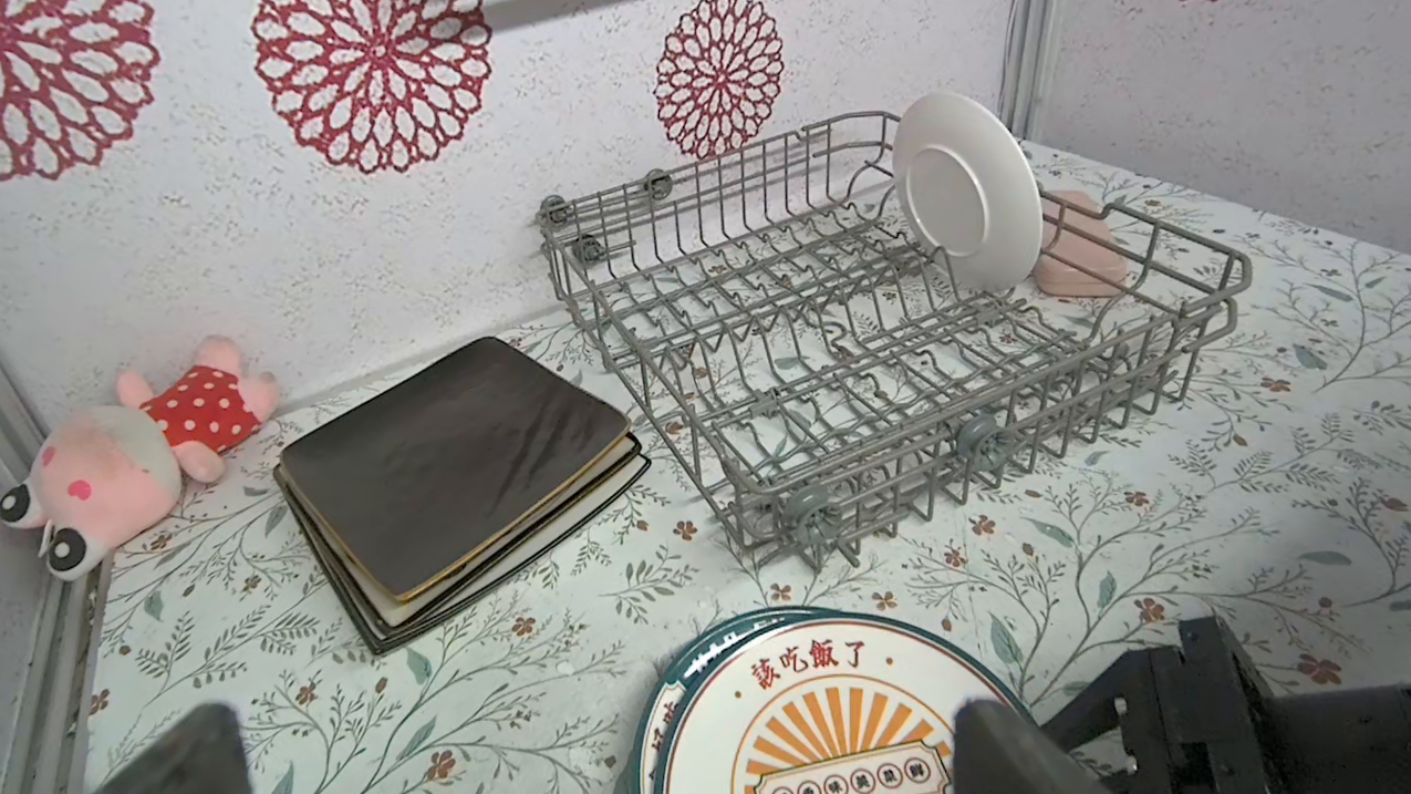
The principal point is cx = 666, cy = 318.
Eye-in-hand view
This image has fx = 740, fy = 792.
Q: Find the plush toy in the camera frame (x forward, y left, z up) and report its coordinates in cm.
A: (56.2, 38.2, -12.3)
